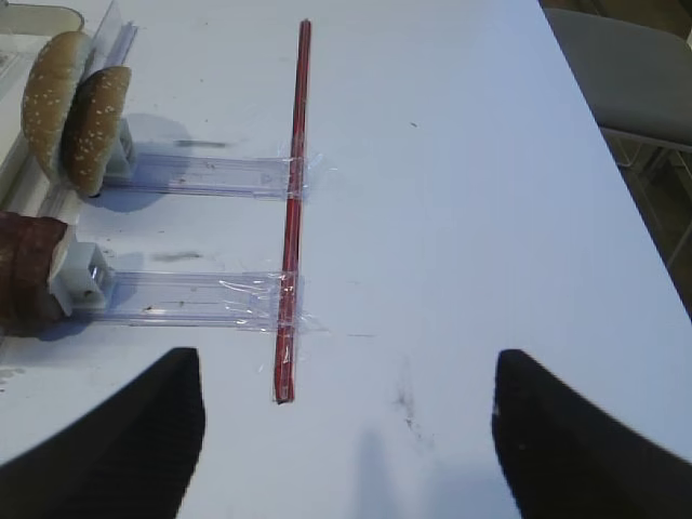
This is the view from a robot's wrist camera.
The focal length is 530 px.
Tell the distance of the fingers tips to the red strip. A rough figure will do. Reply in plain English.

About 28 centimetres.

